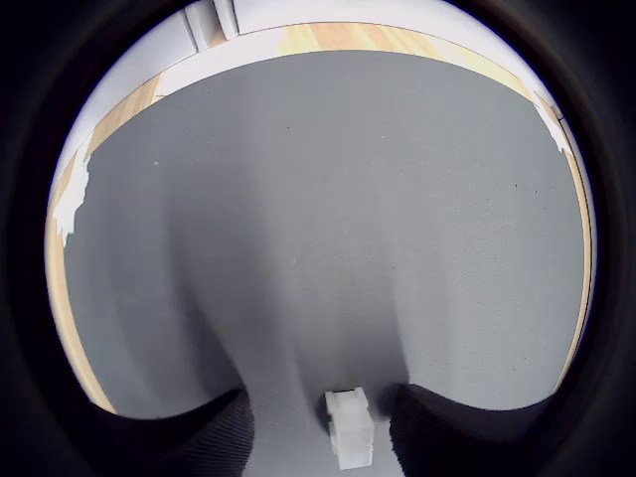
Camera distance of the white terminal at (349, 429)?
~5.6 centimeters
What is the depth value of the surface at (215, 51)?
~8.3 centimeters
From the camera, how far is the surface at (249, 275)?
~7.9 centimeters
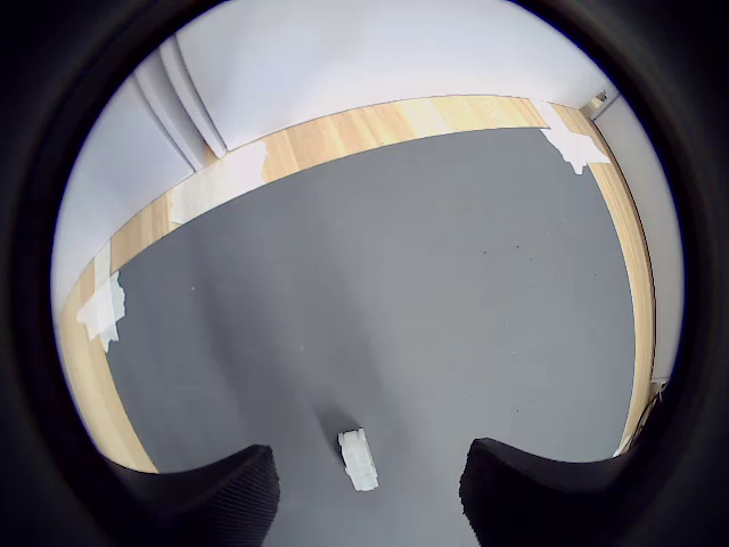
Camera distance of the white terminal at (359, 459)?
~10.9 centimeters
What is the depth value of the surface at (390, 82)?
~13.8 centimeters
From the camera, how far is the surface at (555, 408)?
~14.1 centimeters
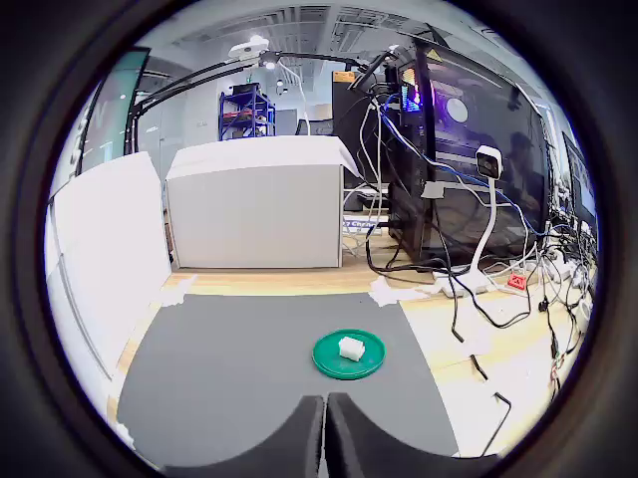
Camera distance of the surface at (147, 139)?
~300.2 centimeters
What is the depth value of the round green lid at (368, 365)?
~28.9 centimeters
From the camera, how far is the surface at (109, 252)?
~27.0 centimeters
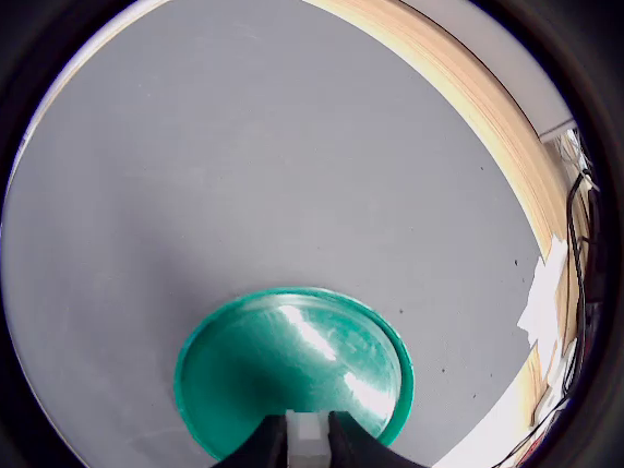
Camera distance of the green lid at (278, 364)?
~9.2 centimeters
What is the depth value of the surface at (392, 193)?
~10.9 centimeters
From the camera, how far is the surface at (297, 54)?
~11.5 centimeters
